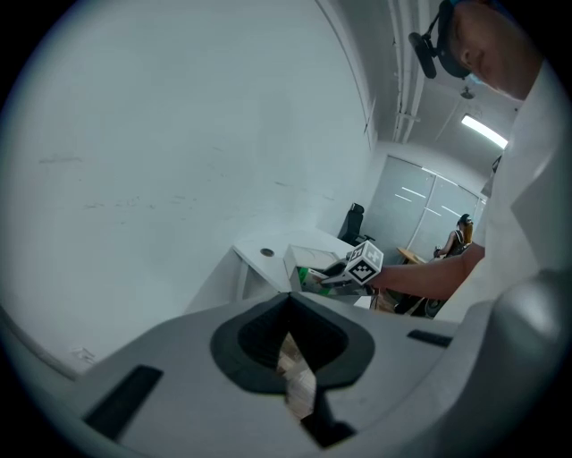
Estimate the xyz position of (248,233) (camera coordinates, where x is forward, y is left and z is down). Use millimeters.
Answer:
(621, 179, 26)

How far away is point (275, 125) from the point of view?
0.460 meters

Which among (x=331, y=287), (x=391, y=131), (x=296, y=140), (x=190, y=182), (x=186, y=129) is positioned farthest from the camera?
(x=391, y=131)

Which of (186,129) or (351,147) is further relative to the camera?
(351,147)

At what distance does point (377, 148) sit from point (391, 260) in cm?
219.4

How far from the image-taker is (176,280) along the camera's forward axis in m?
0.407

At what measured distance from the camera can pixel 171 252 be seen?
0.360 meters

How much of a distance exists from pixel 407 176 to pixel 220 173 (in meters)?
2.916

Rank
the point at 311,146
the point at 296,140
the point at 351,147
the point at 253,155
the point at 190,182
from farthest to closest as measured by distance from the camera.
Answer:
the point at 351,147
the point at 311,146
the point at 296,140
the point at 253,155
the point at 190,182

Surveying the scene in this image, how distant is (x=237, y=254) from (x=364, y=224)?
101.29 inches

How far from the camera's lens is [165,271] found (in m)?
0.362

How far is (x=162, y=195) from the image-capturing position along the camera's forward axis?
0.282m

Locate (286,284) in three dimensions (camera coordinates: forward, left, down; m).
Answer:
(0.463, -0.001, 0.200)

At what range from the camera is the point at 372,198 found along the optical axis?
7.546ft

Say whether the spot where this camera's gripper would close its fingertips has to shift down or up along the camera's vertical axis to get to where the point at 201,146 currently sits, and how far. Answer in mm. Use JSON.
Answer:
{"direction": "up", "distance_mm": 284}

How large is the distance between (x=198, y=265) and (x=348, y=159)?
4.844 feet

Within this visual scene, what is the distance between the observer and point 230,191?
453 millimetres

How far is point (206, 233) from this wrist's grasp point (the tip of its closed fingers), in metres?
0.446

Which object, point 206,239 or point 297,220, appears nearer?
point 206,239

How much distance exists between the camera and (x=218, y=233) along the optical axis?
489 millimetres

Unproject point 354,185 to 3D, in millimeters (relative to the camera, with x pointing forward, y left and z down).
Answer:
(1808, -1001, -628)

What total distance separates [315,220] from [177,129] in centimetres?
113.4

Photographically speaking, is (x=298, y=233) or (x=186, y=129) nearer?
(x=186, y=129)

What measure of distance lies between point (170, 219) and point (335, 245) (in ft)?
3.174

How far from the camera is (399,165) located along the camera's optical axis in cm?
191.3

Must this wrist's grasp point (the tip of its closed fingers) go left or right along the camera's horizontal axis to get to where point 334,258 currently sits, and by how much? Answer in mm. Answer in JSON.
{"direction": "right", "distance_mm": 217}

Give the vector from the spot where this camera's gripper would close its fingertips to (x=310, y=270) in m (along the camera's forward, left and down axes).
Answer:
(0.331, -0.075, 0.090)
